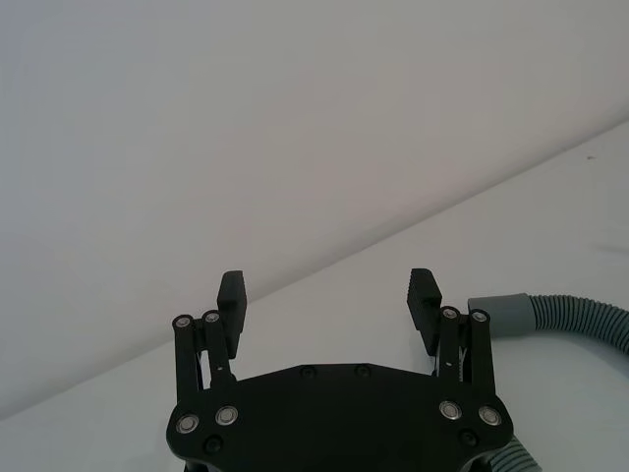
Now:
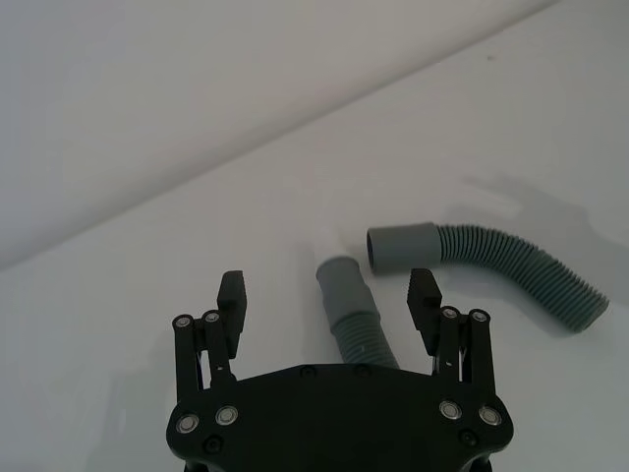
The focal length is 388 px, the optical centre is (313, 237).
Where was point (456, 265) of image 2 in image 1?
[556, 334]
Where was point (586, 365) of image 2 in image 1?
out of view
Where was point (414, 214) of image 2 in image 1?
[512, 291]
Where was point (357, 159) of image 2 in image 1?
[459, 248]
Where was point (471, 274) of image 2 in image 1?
[572, 343]
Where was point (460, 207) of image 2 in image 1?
[559, 285]
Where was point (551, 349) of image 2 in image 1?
out of view
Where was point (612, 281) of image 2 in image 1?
out of view
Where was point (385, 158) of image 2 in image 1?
[485, 246]
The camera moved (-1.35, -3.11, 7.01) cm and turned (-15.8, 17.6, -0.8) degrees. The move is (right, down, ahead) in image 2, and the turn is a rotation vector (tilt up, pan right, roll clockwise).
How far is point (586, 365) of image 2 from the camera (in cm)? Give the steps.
Match in image 1: out of view, so can't triangulate
Depth by eye ~ 21.8 cm
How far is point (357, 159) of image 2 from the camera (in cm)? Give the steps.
Match in image 1: (459, 248)
Lens distortion: small
Corrected for the turn = (459, 248) rotated by (15.8, -17.6, 0.8) degrees = (336, 142)
Parallax in x = 336 - 357 = -21 px
Pixels from centre = 336 - 313 = 23 px
Depth = (focal length * move right - pixels from centre * move ahead) / parallax = (388 * (-1.35) - 23 * 7.01) / (-21) = (-523.8 - 161.23) / (-21) = -685.03 / (-21) = 32.6 cm
